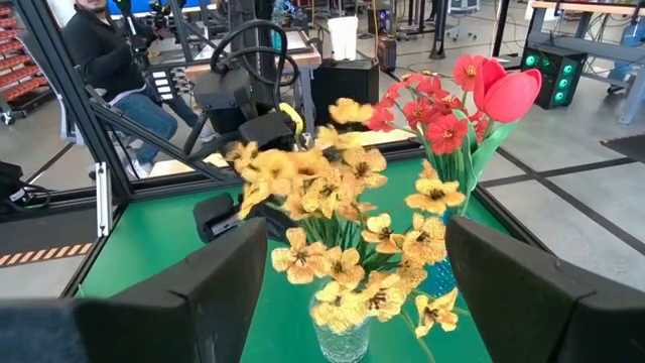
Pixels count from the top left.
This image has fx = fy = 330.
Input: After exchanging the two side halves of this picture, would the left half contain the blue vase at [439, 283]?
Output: yes
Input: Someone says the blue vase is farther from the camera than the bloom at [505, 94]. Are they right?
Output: yes
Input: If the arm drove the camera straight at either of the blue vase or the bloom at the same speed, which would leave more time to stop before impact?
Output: the blue vase
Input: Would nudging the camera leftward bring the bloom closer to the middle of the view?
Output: no
